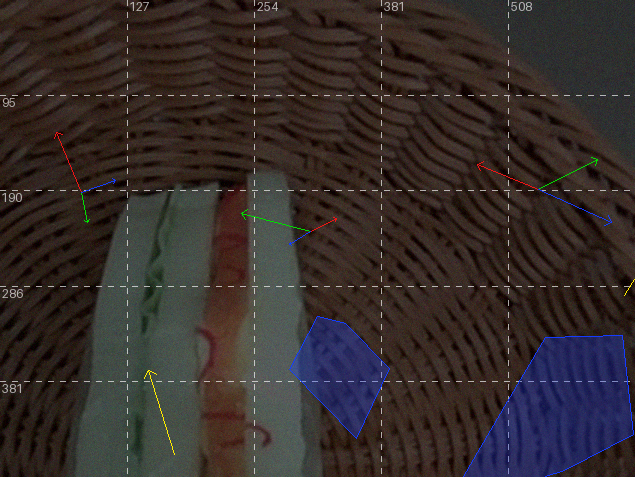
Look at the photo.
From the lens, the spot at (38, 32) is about 22.4 centimeters away.
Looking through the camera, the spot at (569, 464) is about 26.0 centimeters away.
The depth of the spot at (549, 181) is 23.2 centimeters.
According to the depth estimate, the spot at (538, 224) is 24.2 centimeters from the camera.
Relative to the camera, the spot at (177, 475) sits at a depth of 17.2 centimeters.
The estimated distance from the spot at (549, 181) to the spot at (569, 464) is 9.0 centimeters.
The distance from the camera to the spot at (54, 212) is 25.8 centimeters.
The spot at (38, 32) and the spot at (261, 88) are 6.1 centimeters apart.
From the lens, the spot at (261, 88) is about 25.0 centimeters away.
